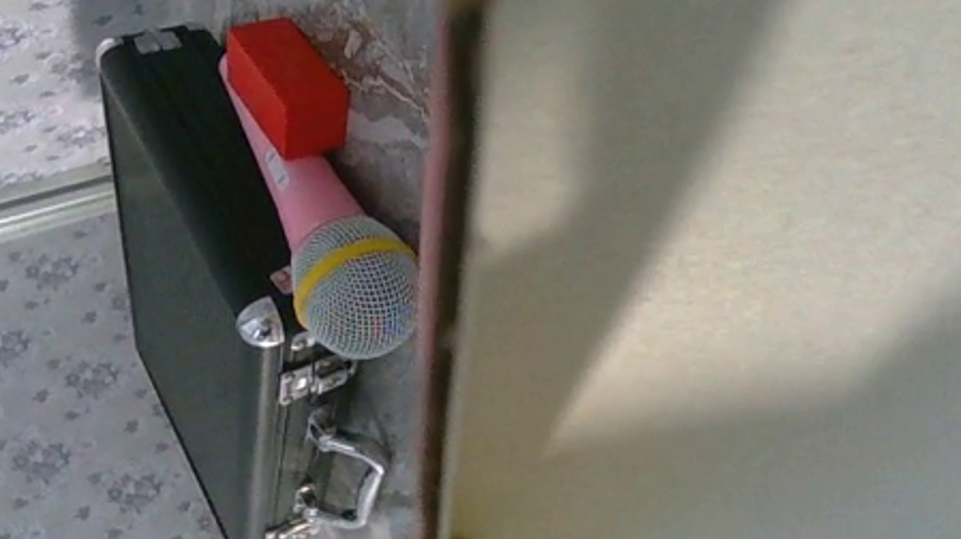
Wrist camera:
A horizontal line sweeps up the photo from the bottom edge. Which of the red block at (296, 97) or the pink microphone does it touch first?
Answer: the pink microphone
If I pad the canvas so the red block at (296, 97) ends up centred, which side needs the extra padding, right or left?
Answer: left
